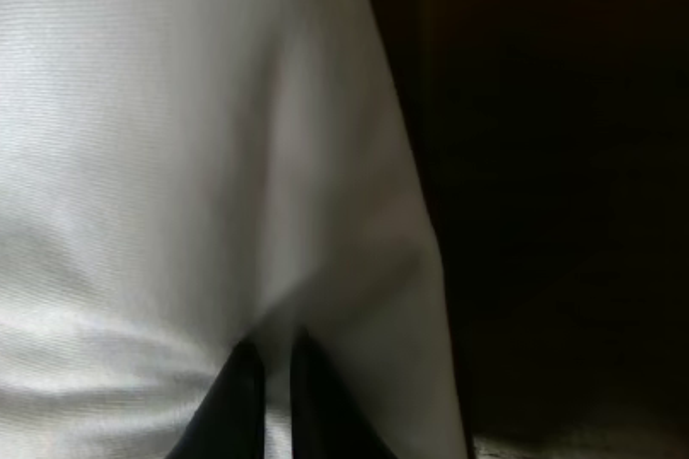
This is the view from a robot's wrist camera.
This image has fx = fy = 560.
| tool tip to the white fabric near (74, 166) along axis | 2.0 cm |
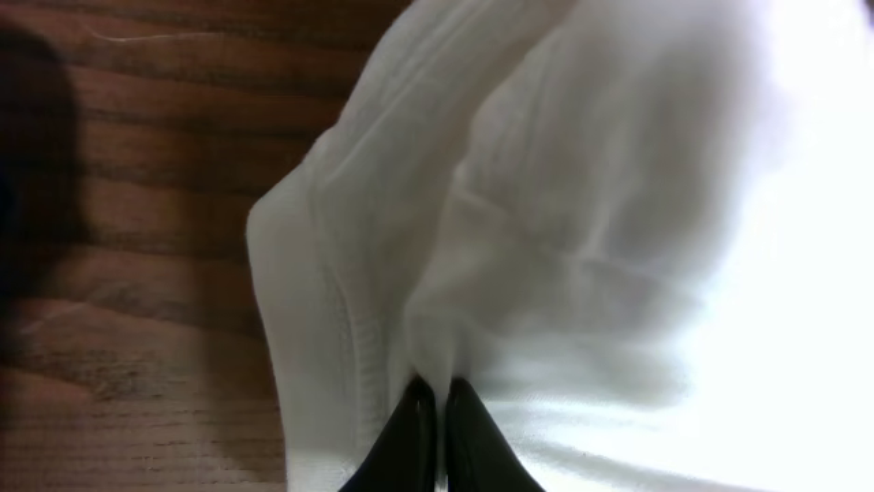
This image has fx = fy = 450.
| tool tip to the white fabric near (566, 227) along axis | 1.1 cm |
